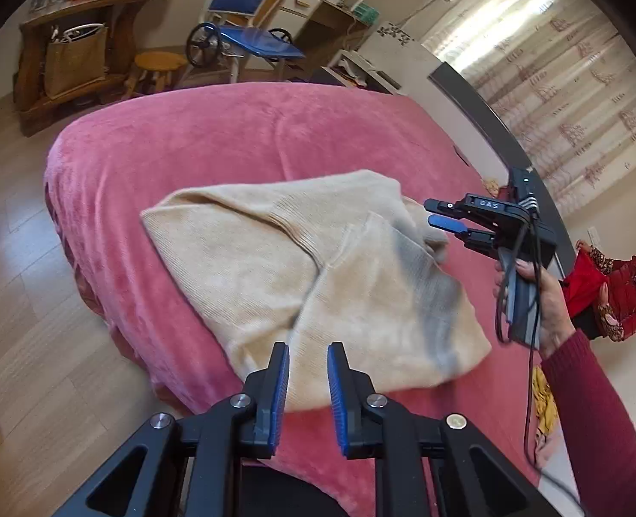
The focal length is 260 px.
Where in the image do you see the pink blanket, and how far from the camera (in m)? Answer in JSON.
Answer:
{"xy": [211, 130], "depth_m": 0.314}

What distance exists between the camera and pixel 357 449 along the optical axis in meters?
0.061

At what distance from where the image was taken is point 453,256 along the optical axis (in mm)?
497

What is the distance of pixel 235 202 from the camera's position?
0.237 m

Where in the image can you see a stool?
(159, 64)

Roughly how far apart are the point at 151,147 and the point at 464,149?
5.861ft

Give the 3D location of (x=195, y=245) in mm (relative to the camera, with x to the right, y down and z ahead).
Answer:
(-106, -13, 210)

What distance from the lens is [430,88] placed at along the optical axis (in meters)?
1.369

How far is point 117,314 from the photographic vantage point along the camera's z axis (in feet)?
0.568

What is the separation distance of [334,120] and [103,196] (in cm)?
44.5

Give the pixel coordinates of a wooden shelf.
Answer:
[78, 56]

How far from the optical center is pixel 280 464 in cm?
17.1

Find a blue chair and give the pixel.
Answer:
(244,27)

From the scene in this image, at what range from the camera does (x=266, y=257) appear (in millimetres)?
232

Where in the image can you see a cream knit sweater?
[314, 276]

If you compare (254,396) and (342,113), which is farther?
(342,113)

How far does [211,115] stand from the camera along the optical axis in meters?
0.329

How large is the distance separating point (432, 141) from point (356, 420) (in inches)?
45.12

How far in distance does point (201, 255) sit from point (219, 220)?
0.039 meters

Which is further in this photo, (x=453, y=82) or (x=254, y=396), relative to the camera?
(x=453, y=82)

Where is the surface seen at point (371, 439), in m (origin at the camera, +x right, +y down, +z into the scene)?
(0.016, 0.052, 0.063)

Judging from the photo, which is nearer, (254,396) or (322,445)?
(254,396)
